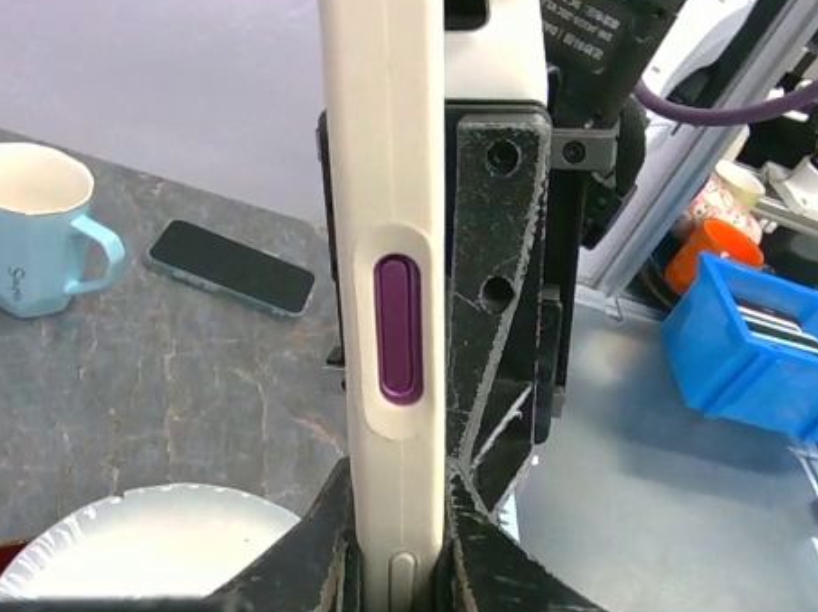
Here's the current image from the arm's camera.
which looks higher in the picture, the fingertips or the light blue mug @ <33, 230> the light blue mug @ <33, 230>
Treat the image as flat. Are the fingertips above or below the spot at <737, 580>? above
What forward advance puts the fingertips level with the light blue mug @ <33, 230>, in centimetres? 30.1 cm
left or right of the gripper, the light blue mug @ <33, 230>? left
